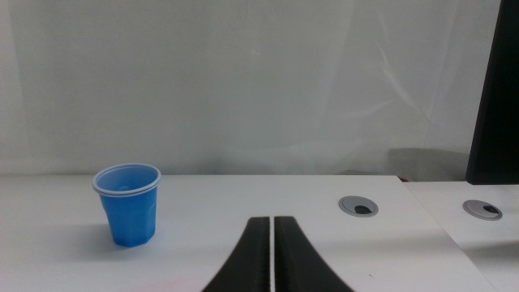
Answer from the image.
If this photo were mirrored left-to-right, would the round grey grommet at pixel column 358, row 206 then appear to the right of the cup? no
If a hook dragged the cup horizontally until it lined up with the picture's centre, would it move right or left? right
Cropping away the half of the image with the round grey grommet, which half would be kept, right or left? left
